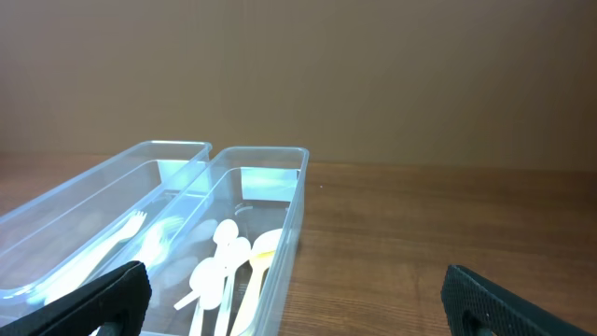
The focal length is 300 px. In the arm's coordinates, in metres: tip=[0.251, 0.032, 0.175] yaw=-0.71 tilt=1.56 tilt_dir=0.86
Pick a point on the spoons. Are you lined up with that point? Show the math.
Spoons: at (229, 266)
Going straight down, the gripper lands: below the picture
Offset right in the picture ~ -0.084 m
Offset up in the picture ~ 0.199 m
Picture right, in the arm's axes = (cos(yaw), sin(yaw)) = (cos(-0.71), sin(-0.71)) = (0.758, -0.652)
Picture up, in the arm's axes = (-sin(yaw), cos(yaw)) = (0.652, 0.758)
Move = offset right * picture right + offset up * picture up = -0.084 * (0.758, -0.652) + 0.199 * (0.652, 0.758) = (0.066, 0.206) m
New position = tip + move = (0.251, 0.032) + (0.066, 0.206) = (0.317, 0.238) m
Length of the move = sqrt(0.066**2 + 0.206**2) = 0.216 m
Lined up (within 0.02 m)? 0.216 >= 0.02, so no
